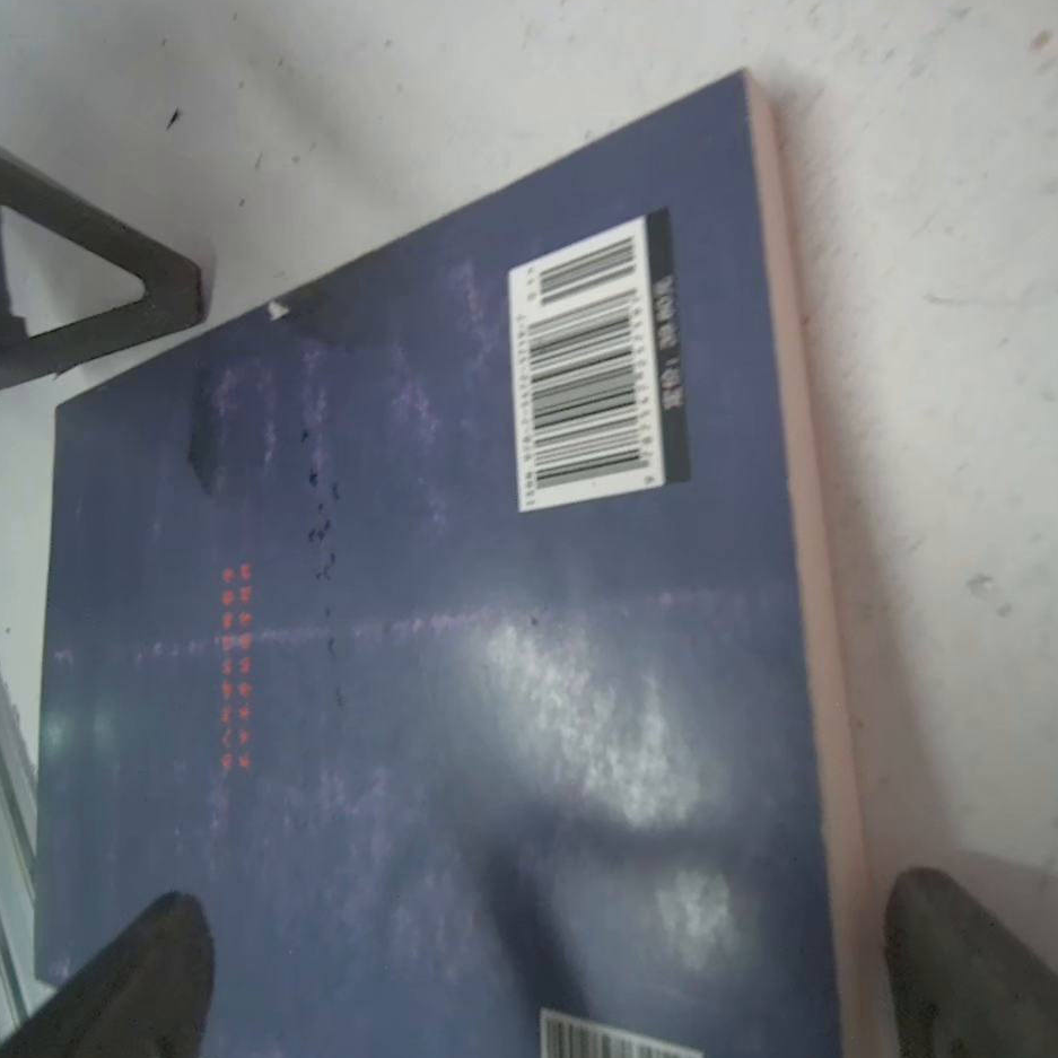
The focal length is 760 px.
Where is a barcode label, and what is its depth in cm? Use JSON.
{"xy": [584, 309], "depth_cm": 11.7}
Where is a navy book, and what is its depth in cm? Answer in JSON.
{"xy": [440, 709], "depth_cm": 12.5}
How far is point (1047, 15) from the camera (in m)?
0.097
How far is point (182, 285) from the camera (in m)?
0.199
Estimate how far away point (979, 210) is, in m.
0.099
